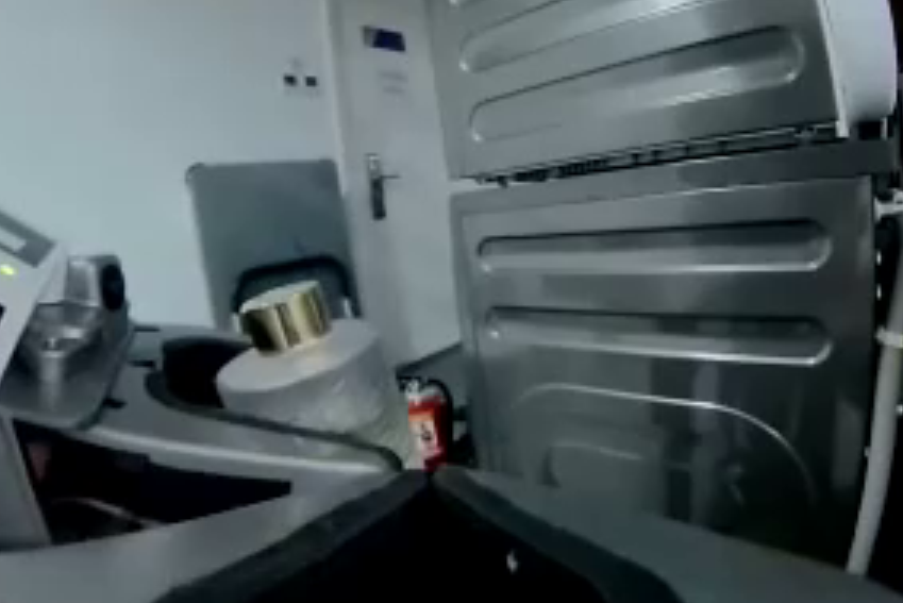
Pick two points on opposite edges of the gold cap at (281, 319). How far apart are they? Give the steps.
True size ≈ 2.9 cm
Edge pixels: (247, 331), (323, 306)
Apparent size = √((323 - 247)² + (331 - 306)²) = 80 px
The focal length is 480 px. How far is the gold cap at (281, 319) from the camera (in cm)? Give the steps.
Distance from the camera = focal length · true size / apparent size = 480 · 2.9 / 80 = 17.4 cm
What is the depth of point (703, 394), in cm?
45.2
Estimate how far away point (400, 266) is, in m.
2.449
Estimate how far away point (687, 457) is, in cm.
46.8
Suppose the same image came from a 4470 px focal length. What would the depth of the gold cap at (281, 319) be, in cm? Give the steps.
Distance from the camera = focal length · true size / apparent size = 4470 · 2.9 / 80 = 162.0 cm
